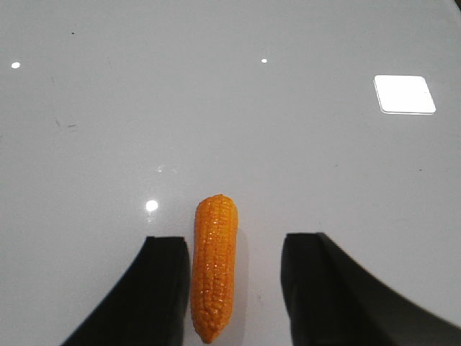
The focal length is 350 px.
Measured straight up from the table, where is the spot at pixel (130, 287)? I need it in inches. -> 10.4 in
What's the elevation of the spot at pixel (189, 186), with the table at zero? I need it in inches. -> 0.0 in
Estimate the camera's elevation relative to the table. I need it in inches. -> 13.9 in
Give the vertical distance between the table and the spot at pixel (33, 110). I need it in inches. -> 0.0 in
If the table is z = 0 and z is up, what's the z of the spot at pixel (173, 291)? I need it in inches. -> 10.4 in
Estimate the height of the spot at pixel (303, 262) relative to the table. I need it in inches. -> 10.1 in
